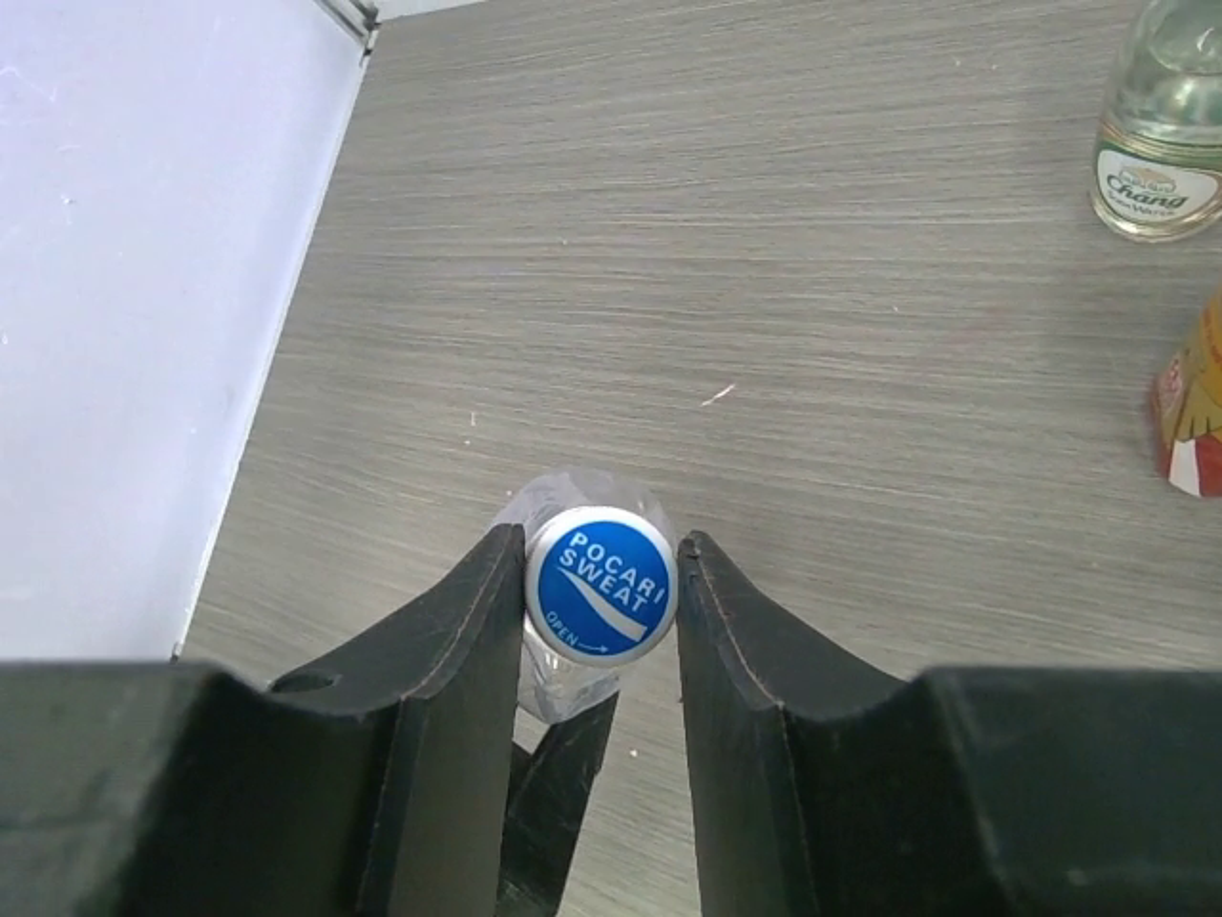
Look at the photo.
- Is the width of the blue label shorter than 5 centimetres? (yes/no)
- yes
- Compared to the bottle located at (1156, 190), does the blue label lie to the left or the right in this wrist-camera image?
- left
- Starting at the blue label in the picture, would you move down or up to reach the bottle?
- up
